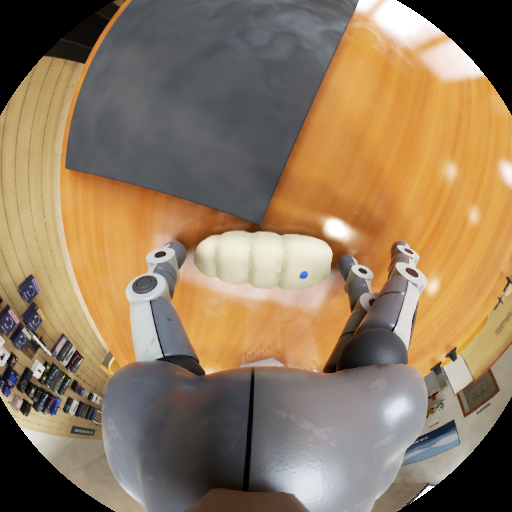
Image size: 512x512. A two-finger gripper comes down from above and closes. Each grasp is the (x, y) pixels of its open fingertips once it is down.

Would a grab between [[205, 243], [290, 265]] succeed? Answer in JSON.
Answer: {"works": false, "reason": "too_narrow"}

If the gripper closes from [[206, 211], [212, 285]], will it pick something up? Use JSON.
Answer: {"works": false, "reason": "off_balance"}

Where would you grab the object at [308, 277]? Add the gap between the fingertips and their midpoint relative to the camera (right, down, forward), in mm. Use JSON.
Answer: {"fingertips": [[238, 286], [264, 211]], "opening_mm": 82, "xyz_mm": [-6, -2, 157]}

